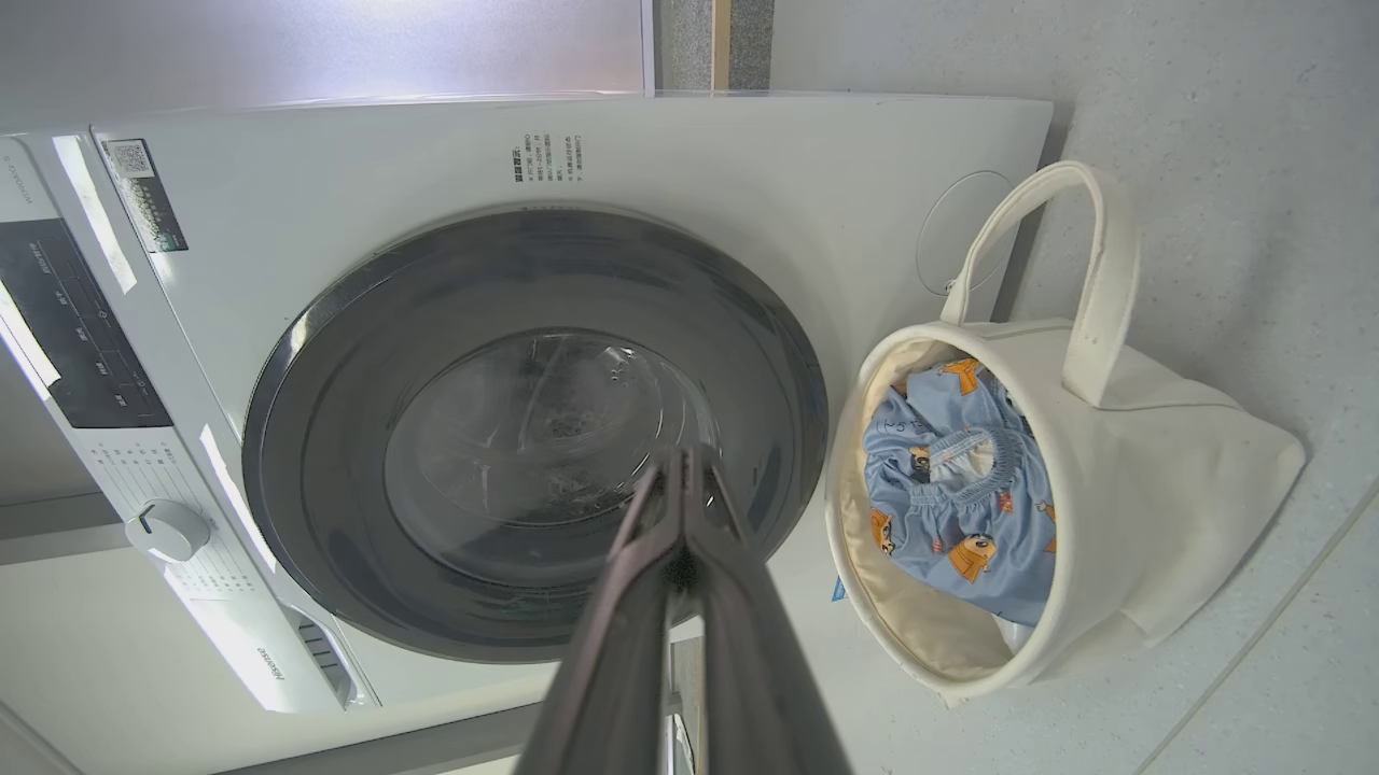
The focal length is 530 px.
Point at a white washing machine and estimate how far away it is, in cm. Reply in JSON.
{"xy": [646, 161], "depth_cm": 38.9}
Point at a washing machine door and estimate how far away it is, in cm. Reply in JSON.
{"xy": [356, 431], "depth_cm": 41.8}
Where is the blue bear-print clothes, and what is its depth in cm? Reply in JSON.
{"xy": [959, 485], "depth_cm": 39.3}
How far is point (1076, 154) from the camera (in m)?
0.461
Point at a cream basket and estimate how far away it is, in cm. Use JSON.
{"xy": [1164, 464], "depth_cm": 30.4}
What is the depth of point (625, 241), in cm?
36.2
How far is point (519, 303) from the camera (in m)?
0.386
